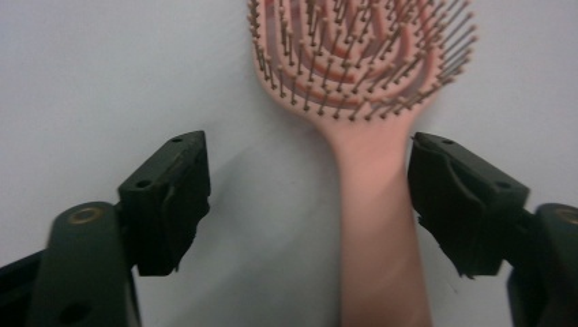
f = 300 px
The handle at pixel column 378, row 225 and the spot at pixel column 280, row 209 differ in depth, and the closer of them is the handle at pixel column 378, row 225.
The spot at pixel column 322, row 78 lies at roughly 9.3 centimeters from the camera.
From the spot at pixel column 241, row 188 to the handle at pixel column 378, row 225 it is 5.0 centimeters.
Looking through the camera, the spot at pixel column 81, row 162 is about 11.2 centimeters away.
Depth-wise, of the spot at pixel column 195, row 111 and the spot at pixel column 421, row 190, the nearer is the spot at pixel column 421, row 190.
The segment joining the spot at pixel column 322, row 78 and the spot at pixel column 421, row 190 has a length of 4.6 centimeters.
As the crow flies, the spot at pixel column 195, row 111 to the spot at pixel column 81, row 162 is 4.7 centimeters.
